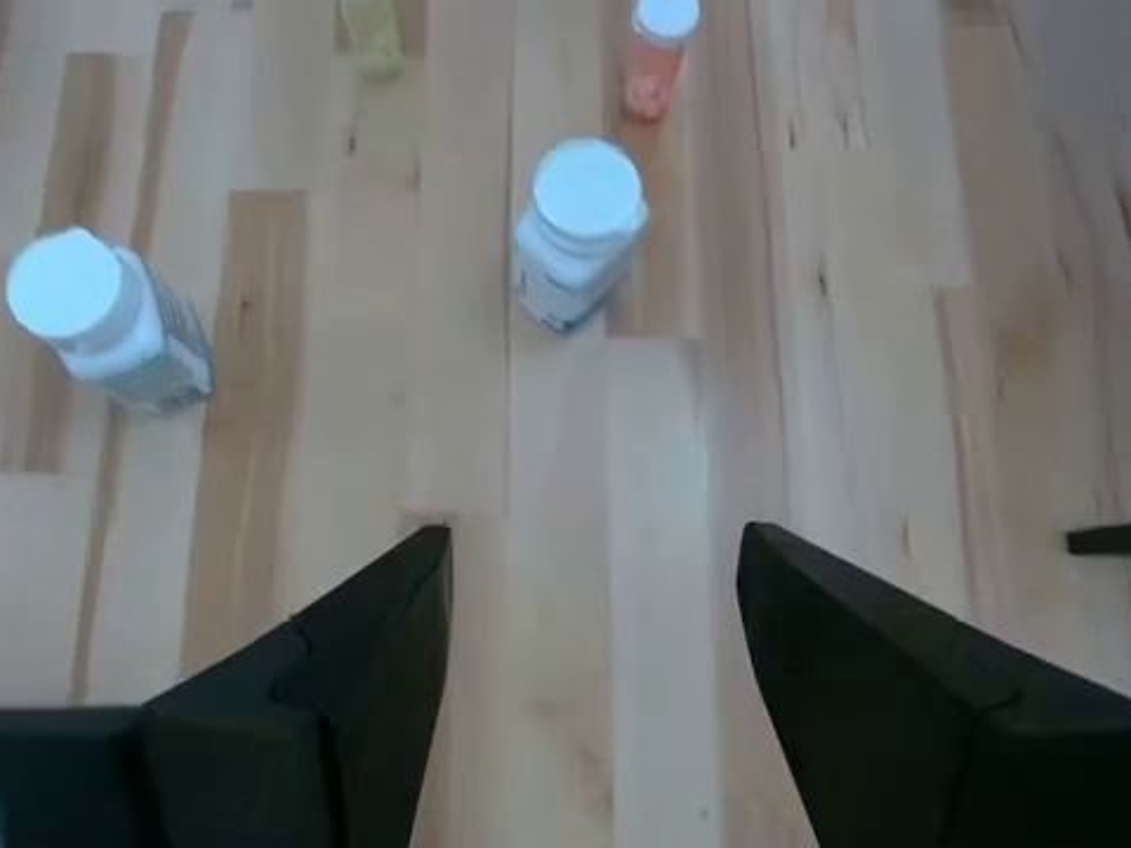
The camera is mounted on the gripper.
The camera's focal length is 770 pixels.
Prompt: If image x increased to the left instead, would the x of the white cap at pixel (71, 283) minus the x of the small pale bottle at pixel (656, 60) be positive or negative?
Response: positive

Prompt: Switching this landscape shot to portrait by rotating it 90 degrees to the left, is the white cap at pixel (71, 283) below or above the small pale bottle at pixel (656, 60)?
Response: below

